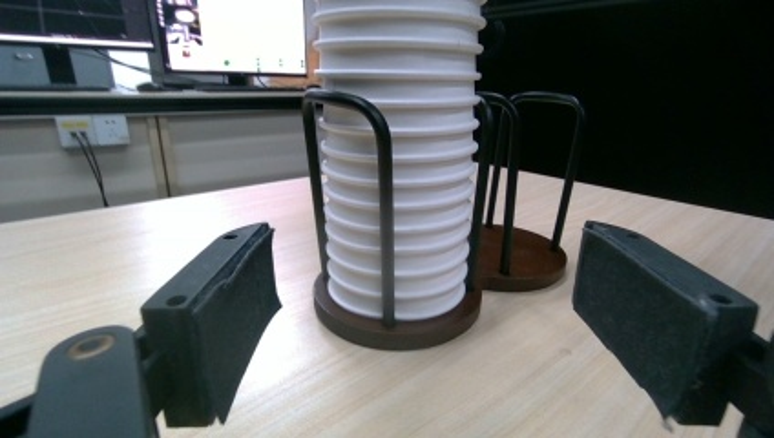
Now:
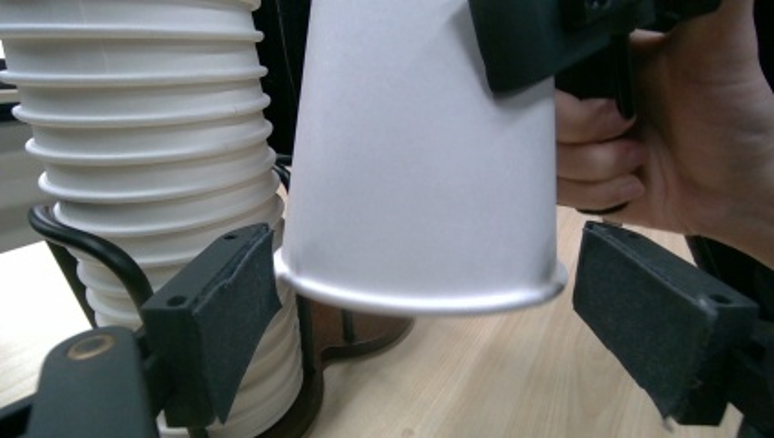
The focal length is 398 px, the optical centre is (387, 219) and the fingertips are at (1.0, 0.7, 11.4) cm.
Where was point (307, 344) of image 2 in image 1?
[472, 265]
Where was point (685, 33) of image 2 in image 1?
out of view
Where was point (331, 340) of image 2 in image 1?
[489, 271]
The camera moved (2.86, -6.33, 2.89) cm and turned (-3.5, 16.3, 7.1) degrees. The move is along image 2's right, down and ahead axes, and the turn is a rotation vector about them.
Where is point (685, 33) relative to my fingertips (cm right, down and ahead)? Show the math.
Match in image 1: out of view, so can't triangulate
Estimated depth ≈ 13.7 cm
Right of the camera ≈ 10.4 cm
Down from the camera ≈ -6.5 cm
From the fingertips = (right, down, depth) − fingertips = (10.4, -6.5, 13.7) − (1.0, 0.7, 11.4) = (9.4, -7.2, 2.3) cm
Would closing now pinch that exact spot? no
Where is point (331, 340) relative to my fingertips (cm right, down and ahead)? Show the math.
Match in image 1: (489, 271)
Lens distortion: small
Without the rotation = (489, 271) rotated by (3.5, -16.3, -7.1) degrees = (378, 239)
Shift in y = 239 − 340 = -101 px
Pixels from centre = 239 − 219 = 20 px
Depth = (focal length × move down − pixels from centre × move ahead) / shift = (398 × (-6.33) − 20 × 2.89) / (-101) = (-2519.34 − 57.8) / (-101) = -2577.14 / (-101) = 25.5 cm
Right of the camera = (x − centre x) × depth / focal length = (331 − 387) × 25.5 / 398 = -3.6 cm
Down from the camera = (y − centre y) × depth / focal length = (340 − 219) × 25.5 / 398 = 7.8 cm
From the fingertips = (right, down, depth) − fingertips = (-3.6, 7.8, 25.5) − (1.0, 0.7, 11.4) = (-4.6, 7.1, 14.1) cm
Would closing now pinch that exact spot? no
